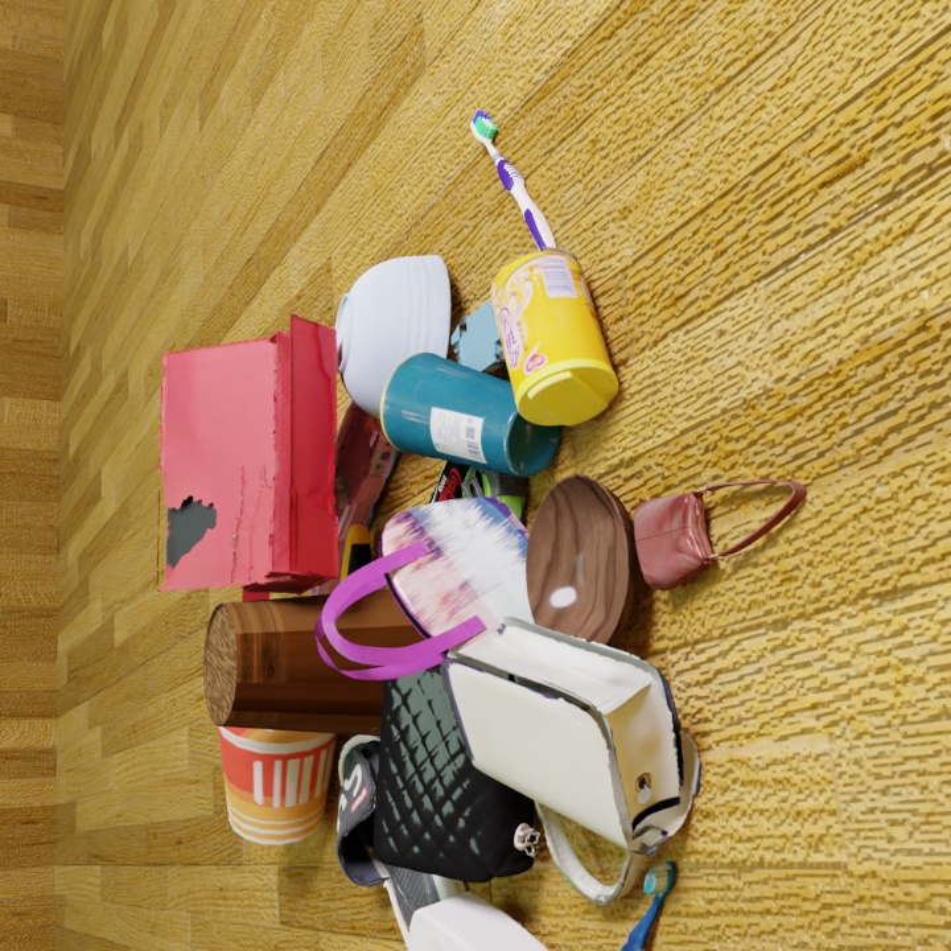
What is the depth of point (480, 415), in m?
0.83
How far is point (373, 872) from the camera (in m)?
0.99
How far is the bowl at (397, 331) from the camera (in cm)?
102.1
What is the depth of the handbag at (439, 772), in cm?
87.2
